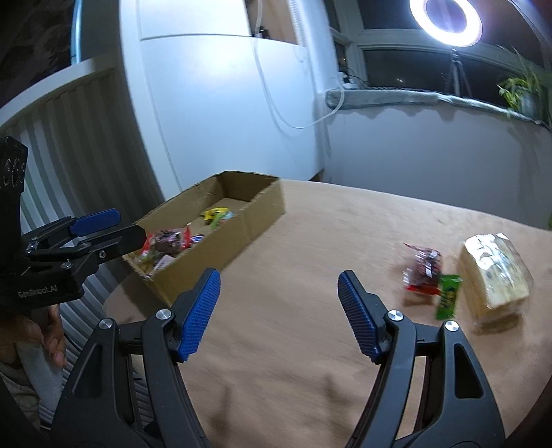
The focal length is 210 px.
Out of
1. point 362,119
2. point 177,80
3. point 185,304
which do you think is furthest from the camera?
point 362,119

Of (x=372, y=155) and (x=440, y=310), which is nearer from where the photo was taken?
(x=440, y=310)

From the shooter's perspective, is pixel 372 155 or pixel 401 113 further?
pixel 372 155

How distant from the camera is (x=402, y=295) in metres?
0.185

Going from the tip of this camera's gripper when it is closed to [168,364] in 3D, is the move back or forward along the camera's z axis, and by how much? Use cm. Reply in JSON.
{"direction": "back", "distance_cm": 8.2}

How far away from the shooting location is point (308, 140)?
739 millimetres

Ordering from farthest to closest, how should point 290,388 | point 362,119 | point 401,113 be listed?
point 362,119 → point 401,113 → point 290,388

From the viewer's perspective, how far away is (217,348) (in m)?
0.174

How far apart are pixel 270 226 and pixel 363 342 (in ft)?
0.905

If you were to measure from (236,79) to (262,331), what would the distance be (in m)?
0.506

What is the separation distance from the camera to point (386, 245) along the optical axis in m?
0.253

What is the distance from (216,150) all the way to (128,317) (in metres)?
0.367

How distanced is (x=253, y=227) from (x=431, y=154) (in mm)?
667

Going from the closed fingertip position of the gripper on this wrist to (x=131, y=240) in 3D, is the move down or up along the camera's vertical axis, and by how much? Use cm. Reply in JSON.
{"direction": "up", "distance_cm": 2.0}

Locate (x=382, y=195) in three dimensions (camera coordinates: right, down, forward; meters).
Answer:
(0.197, -0.042, 0.359)

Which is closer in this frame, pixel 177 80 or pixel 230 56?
pixel 177 80

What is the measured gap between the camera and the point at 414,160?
2.032 ft

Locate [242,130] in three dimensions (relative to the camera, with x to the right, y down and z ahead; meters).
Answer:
(-0.082, -0.211, 0.482)

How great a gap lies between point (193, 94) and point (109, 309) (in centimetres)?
41.4

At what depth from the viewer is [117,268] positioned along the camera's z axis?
393 mm

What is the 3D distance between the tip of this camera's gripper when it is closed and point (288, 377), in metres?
0.099

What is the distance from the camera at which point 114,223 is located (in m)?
0.177

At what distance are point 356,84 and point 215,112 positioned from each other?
879mm

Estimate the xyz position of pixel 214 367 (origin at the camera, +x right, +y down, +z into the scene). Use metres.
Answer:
(-0.058, 0.140, 0.156)

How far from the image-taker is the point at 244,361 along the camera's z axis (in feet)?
0.523

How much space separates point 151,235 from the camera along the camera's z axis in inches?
12.99

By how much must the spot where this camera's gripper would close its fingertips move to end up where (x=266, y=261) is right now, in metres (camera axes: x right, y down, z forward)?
(-0.014, 0.020, 0.144)
